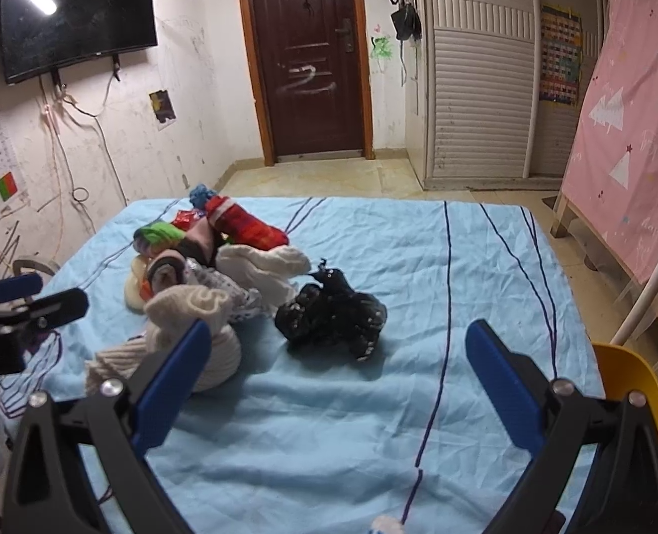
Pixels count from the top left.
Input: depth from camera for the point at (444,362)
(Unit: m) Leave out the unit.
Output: 0.185
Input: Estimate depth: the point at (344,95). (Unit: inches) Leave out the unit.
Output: 83.5
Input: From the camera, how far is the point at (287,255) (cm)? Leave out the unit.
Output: 23.2
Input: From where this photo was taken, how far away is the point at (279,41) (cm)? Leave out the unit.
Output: 186.8
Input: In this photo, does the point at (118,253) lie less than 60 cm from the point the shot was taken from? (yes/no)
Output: Yes
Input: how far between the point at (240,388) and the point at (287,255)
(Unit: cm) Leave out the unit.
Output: 10.3
